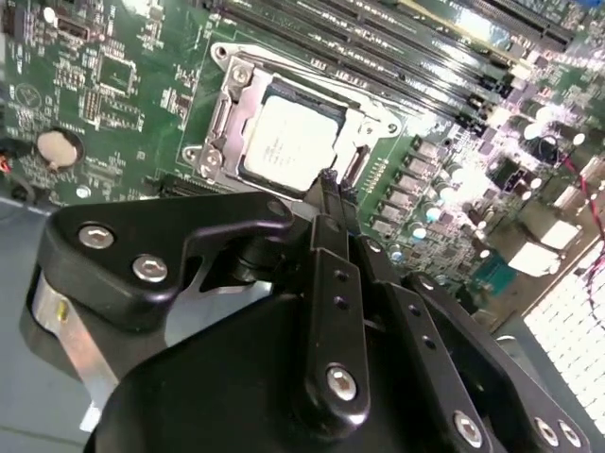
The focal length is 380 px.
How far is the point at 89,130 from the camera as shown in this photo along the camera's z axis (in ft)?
0.65

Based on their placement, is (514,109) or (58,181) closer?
(514,109)

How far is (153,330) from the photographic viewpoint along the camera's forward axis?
2.86 inches

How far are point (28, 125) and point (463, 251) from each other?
0.858 feet

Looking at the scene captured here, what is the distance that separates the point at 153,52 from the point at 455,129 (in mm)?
157

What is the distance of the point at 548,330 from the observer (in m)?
0.20

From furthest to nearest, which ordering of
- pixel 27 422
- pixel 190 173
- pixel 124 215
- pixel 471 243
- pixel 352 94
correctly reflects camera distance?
1. pixel 471 243
2. pixel 190 173
3. pixel 352 94
4. pixel 27 422
5. pixel 124 215

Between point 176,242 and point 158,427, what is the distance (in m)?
0.04

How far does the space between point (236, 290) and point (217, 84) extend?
12.0 centimetres

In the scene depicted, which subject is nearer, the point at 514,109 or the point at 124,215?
the point at 124,215

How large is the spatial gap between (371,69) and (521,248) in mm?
126

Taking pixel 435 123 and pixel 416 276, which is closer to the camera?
pixel 416 276

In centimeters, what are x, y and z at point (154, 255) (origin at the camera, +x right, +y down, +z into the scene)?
(-2.9, 0.6, 7.4)

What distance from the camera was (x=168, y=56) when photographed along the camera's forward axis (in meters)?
0.18

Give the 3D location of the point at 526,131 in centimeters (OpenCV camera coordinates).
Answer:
(11.6, -4.8, 19.1)

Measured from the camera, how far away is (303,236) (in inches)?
4.60

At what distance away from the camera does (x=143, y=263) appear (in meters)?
0.07

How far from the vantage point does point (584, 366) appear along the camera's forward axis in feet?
0.58

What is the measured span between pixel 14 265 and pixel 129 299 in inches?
6.30

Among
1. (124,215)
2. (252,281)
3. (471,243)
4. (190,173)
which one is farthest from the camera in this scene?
(471,243)

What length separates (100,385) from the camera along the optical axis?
66 millimetres

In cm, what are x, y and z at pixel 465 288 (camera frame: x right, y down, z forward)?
(11.0, 4.3, 24.9)

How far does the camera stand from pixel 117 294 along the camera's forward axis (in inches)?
2.59
